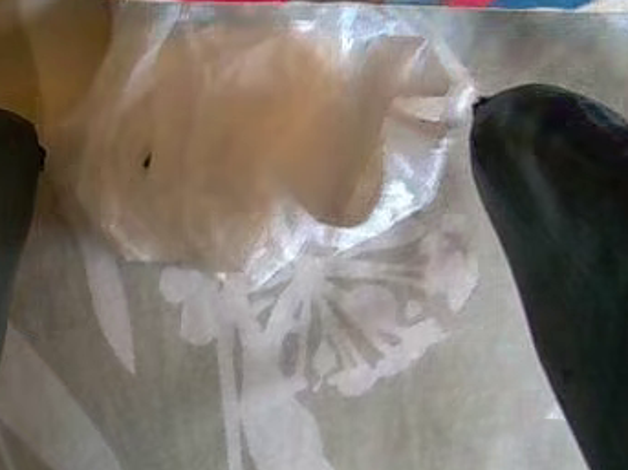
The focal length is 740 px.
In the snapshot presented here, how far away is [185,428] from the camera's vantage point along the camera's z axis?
5.38 inches

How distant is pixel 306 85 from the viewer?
97 millimetres

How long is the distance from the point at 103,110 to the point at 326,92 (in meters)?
0.030

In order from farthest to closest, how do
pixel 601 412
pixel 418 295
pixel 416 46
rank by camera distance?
pixel 418 295
pixel 416 46
pixel 601 412

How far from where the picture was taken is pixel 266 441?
14.1 cm

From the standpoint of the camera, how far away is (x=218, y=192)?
0.324ft

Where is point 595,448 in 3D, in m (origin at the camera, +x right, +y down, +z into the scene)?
(0.029, 0.022, 0.082)

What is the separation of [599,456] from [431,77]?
1.99 inches

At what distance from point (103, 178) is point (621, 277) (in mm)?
64

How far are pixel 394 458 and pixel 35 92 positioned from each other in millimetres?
94

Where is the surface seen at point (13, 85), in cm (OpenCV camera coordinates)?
(-4.3, -2.1, 9.9)

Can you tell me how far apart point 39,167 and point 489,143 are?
6.2cm

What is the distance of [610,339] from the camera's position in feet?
0.255

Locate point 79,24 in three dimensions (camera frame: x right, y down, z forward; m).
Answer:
(-0.032, -0.029, 0.095)

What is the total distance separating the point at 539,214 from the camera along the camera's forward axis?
8.9 cm

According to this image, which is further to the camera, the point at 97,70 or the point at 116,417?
the point at 116,417

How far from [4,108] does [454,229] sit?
0.074 metres

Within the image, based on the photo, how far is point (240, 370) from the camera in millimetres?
133

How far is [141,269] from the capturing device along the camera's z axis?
118 mm

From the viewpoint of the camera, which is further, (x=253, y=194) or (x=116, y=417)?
(x=116, y=417)

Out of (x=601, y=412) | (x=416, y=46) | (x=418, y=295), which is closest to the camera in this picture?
(x=601, y=412)

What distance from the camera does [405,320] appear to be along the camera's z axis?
0.444 feet
